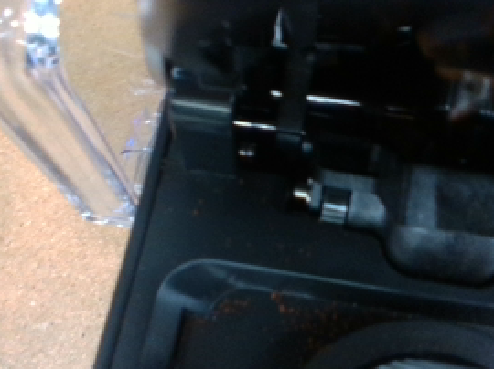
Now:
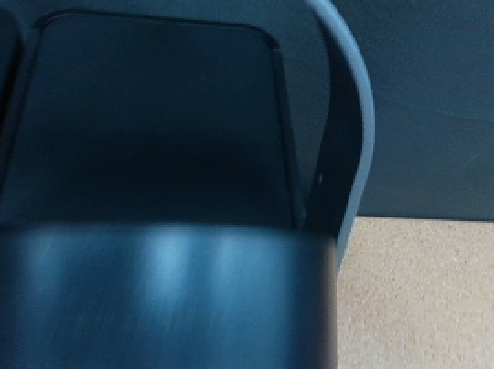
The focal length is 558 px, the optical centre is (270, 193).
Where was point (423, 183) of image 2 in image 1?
out of view
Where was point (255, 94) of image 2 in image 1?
out of view
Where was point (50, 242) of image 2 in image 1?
moved
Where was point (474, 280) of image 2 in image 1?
out of view
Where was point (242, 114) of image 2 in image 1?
out of view
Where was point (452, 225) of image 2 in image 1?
out of view
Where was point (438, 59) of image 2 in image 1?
out of view
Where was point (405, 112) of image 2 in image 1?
out of view
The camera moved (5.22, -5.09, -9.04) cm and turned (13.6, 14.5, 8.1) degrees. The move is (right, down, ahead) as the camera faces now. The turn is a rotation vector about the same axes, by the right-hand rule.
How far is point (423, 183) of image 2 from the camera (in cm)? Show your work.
In image 1: out of view, so can't triangulate
Depth ≈ 55.2 cm
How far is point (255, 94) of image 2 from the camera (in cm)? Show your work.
In image 1: out of view, so can't triangulate
Depth ≈ 26.0 cm
